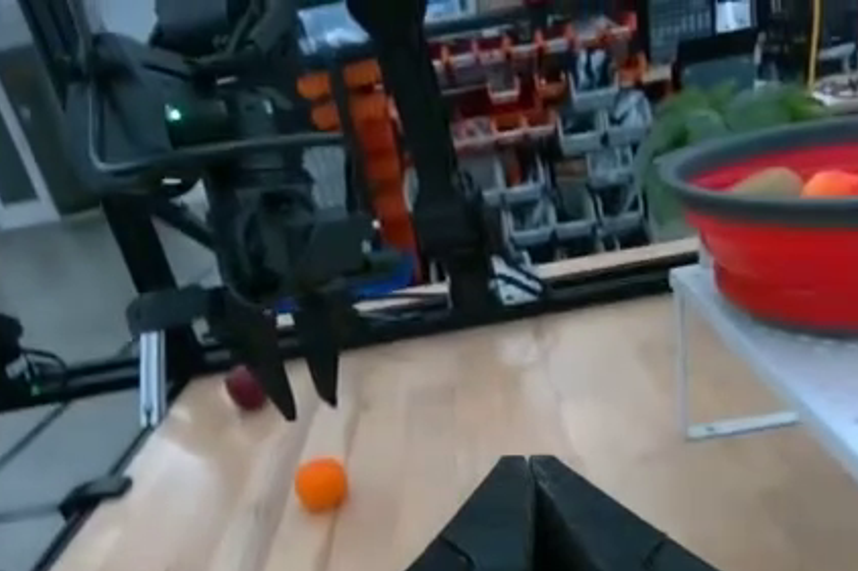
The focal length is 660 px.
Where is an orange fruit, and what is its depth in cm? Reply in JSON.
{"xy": [320, 476], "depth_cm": 51.2}
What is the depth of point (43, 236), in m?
5.208
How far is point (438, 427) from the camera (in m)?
0.597
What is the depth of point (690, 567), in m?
0.067
